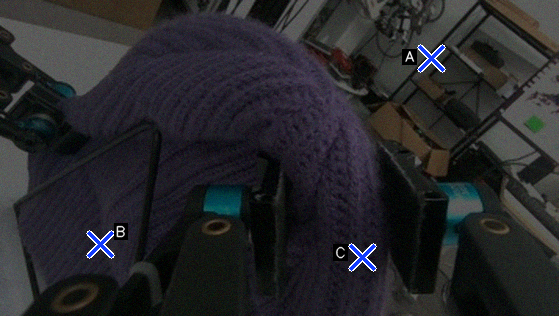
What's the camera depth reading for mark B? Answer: 0.18 m.
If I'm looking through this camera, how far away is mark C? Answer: 0.08 m.
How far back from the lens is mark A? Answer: 3.00 m.
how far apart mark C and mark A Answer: 3.35 m.
